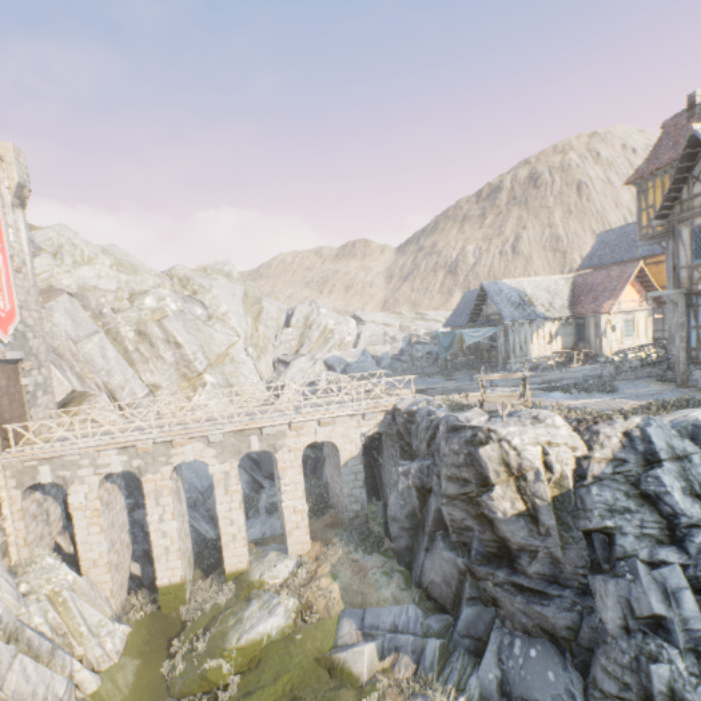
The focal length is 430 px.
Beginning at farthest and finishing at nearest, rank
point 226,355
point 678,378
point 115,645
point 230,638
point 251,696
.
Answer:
1. point 226,355
2. point 678,378
3. point 115,645
4. point 230,638
5. point 251,696

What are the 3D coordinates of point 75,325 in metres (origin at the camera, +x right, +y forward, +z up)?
(-18.54, 27.77, 1.64)

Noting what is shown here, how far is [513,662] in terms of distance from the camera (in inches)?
484

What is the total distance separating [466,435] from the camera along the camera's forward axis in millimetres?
14336

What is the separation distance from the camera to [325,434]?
66.3 feet

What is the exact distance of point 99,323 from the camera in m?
30.7

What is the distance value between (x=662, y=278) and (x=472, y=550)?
26.9 meters

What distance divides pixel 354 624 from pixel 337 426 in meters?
8.32

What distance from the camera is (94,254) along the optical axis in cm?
3323

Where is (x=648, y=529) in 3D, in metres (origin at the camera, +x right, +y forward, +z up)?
(7.44, 10.94, -4.53)

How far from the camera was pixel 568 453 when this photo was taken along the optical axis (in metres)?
12.5

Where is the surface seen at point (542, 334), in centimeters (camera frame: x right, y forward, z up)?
(1347, 3124, 100)

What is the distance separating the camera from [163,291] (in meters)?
35.4

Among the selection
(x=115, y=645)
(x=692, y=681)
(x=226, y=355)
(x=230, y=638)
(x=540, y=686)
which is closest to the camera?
(x=692, y=681)

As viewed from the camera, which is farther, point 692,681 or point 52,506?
point 52,506

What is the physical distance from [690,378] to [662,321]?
15264 mm

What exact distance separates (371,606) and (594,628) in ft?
25.1

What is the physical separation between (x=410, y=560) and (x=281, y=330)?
1120 inches

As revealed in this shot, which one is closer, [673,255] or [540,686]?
[540,686]

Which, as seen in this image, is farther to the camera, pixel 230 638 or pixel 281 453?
pixel 281 453

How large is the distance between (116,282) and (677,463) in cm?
3583

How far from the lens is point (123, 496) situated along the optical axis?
69.1ft

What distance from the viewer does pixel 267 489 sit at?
29.4 metres
